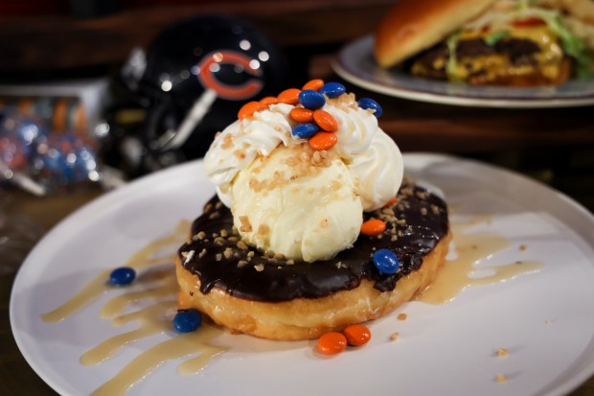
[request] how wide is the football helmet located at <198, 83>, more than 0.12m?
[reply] no
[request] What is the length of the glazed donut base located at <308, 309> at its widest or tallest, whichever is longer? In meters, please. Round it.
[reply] Maybe 0.11m.
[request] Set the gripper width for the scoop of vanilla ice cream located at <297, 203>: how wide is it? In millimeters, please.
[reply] I'd say 57mm.
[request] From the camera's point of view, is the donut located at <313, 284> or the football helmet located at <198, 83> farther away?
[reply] I'd go with the football helmet.
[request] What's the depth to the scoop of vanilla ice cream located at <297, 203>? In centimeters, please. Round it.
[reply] The camera is 40cm from the scoop of vanilla ice cream located at <297, 203>.
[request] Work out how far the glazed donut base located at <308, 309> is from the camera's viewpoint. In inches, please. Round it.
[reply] 15in from the camera.
